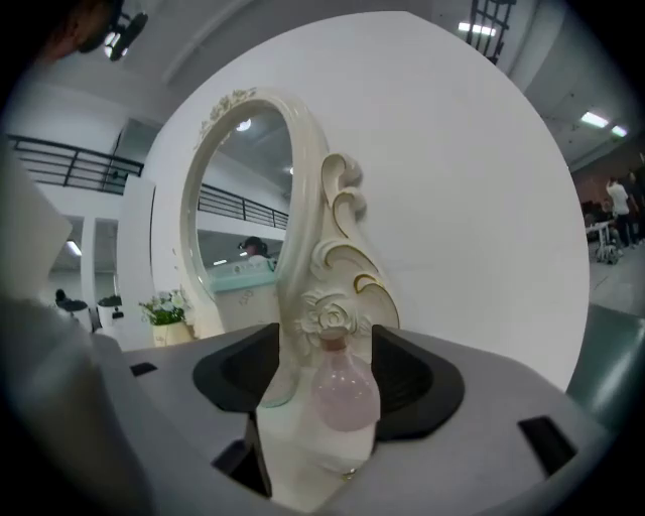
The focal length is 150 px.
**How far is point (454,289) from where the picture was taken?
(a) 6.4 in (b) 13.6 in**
a

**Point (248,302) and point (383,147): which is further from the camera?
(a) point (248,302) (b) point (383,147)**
b

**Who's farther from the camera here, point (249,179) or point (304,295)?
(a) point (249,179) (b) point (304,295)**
a

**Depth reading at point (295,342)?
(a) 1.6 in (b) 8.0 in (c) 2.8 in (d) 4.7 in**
b

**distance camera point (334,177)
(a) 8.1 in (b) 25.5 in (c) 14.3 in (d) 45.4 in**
a

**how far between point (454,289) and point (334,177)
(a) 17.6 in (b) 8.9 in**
b

